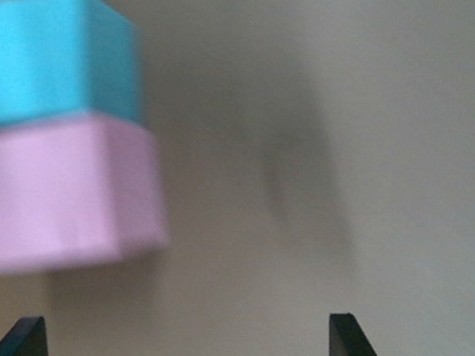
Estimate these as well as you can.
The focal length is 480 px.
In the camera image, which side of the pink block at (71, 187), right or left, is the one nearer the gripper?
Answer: right
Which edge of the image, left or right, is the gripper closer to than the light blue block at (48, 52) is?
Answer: right
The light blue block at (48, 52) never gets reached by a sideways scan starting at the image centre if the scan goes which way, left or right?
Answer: right
